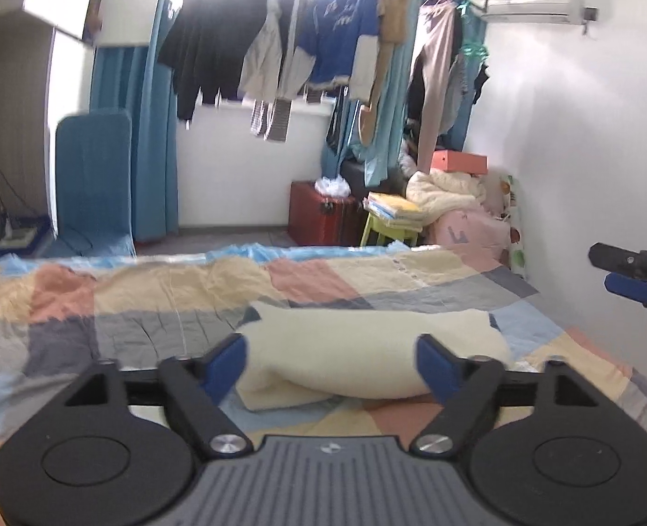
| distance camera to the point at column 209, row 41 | 1091 mm |
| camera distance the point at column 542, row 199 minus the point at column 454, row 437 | 1640 mm |
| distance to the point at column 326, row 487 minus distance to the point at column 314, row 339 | -474 mm |
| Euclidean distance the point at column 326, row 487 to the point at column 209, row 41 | 1434 mm |
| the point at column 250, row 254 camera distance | 944 mm |
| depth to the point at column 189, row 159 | 2134 mm |
